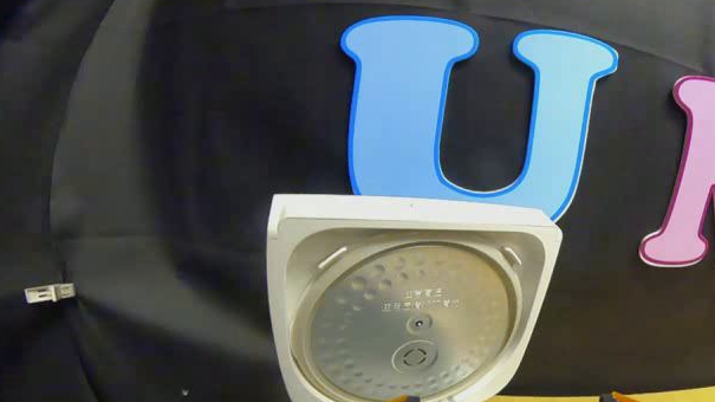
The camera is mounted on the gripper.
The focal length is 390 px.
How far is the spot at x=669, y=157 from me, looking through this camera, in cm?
34.7 cm
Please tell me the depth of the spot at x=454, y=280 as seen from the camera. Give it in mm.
284 mm
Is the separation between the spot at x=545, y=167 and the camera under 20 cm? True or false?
false
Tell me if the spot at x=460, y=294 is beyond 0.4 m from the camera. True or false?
false
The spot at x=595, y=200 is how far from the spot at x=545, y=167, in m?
0.083 m
